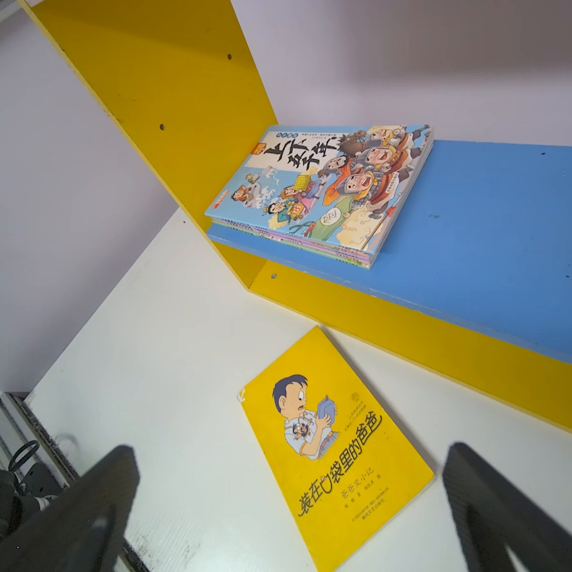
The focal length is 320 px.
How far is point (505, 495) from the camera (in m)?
0.07
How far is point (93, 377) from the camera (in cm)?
57.0
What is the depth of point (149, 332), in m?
0.58
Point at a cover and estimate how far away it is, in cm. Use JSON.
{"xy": [319, 187], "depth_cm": 36.8}
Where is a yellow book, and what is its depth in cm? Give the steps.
Position in the image: (351, 471)
Edges: (278, 485), (380, 405)
Size in the image = sqrt((380 - 278)^2 + (485 - 405)^2) = 130 px
Actual size: about 14.4 cm
Depth = focal length * actual size / size in the image = 320 * 14.4 / 130 = 35.4 cm
